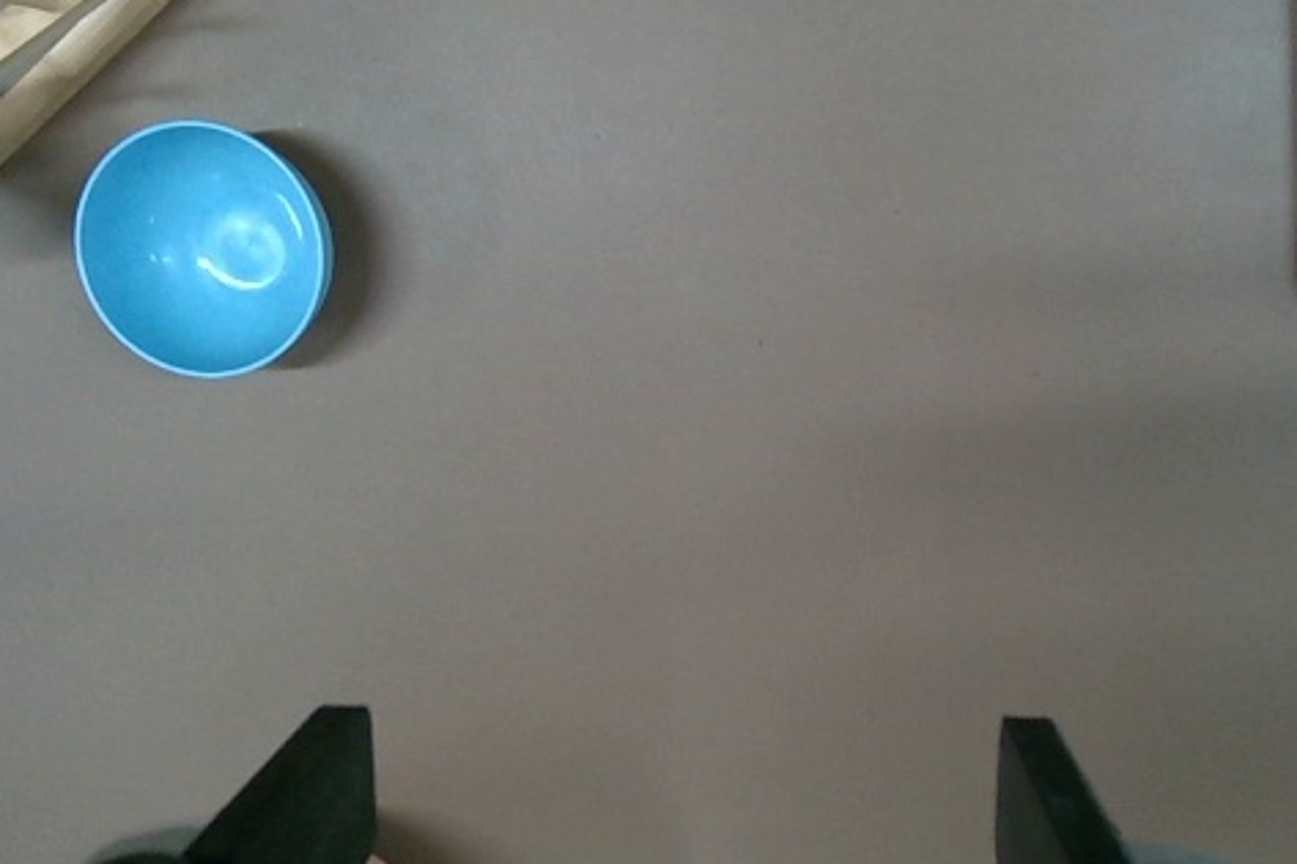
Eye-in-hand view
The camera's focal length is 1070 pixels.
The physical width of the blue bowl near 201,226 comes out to 13.3 cm.
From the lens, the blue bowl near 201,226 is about 59.4 cm away.
